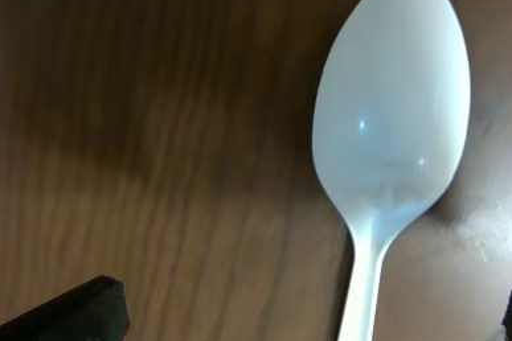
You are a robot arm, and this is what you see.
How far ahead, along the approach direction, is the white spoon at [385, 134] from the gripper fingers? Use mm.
27 mm
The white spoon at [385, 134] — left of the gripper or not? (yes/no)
no
